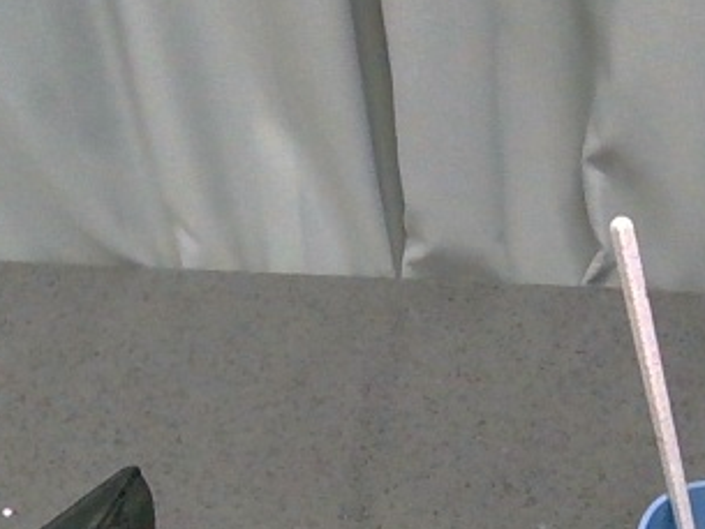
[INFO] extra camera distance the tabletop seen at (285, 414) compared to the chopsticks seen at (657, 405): 254 millimetres
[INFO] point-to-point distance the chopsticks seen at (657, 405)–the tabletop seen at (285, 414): 294 millimetres
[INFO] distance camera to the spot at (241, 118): 628 millimetres
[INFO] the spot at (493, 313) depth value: 658 millimetres
